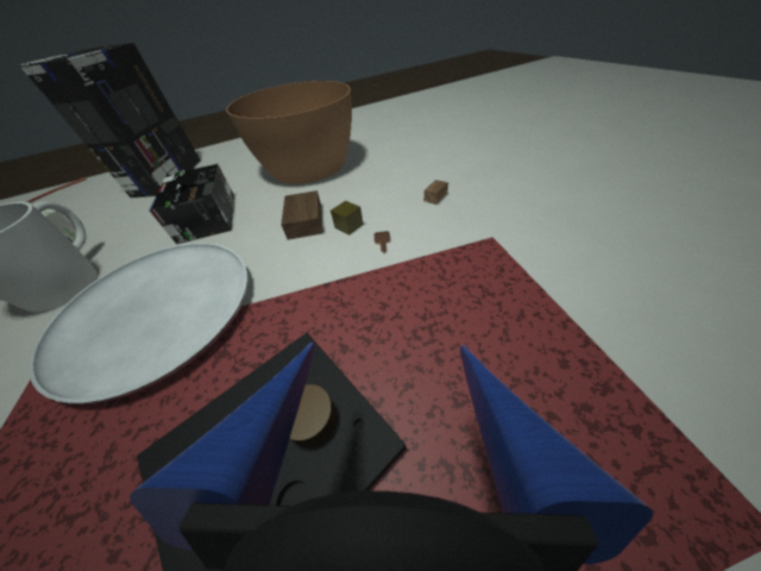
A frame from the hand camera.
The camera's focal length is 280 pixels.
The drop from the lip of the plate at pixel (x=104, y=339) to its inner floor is 12 millimeters.
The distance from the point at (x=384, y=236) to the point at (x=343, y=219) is 59 millimeters.
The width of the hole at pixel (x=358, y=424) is 8 millimeters.
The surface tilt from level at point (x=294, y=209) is 0°.
